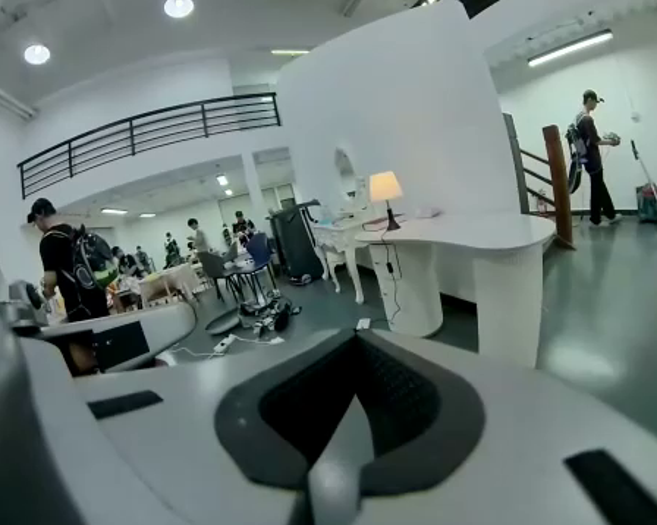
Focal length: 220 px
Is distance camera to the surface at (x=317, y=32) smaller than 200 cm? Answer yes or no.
No.

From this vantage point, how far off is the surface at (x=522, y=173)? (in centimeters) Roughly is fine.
93 cm.

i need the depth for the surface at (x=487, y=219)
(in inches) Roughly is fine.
38 in.

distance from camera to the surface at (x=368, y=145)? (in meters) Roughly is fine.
1.85 m.

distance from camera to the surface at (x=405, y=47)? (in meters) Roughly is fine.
1.02 m.

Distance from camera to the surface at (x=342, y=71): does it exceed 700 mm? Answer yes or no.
Yes.

